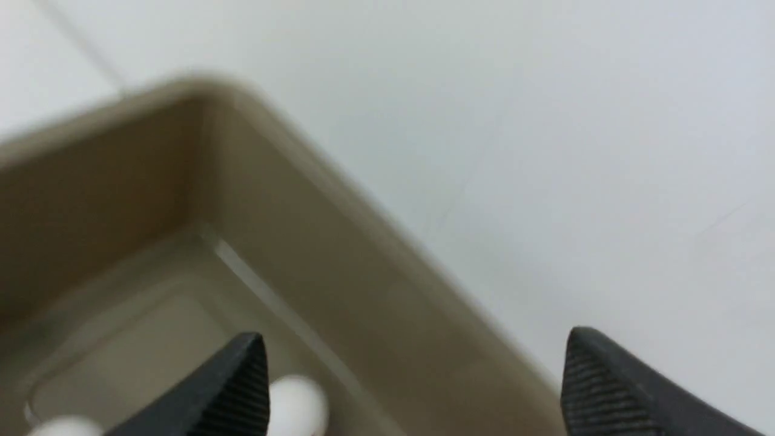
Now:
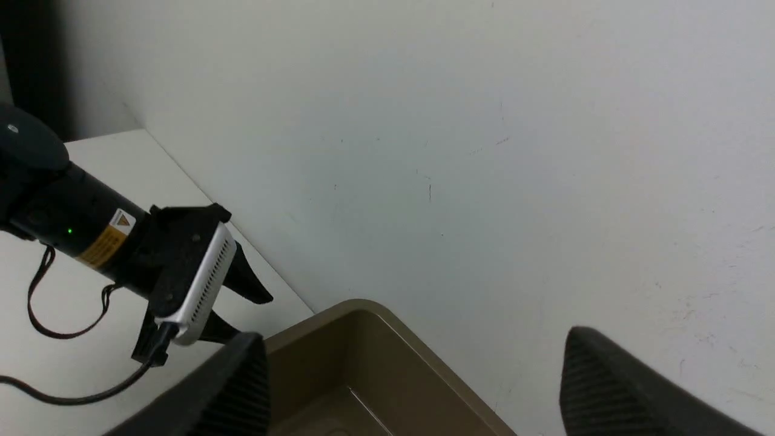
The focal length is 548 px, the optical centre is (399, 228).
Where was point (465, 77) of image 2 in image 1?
out of view
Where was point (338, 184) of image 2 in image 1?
out of view
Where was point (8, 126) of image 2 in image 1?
moved
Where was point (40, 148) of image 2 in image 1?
moved
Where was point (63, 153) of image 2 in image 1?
moved
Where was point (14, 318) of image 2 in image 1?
out of view
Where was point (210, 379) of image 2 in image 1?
on the gripper
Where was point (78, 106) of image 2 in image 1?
out of view
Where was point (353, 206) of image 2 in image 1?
out of view
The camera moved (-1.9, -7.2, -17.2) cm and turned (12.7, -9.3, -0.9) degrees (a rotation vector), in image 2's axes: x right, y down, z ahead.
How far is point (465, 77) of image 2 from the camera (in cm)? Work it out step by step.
Match in image 1: out of view, so can't triangulate
Depth by eye ≈ 38.6 cm
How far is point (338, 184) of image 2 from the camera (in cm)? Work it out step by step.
Match in image 1: out of view, so can't triangulate
Depth by eye ≈ 52.2 cm
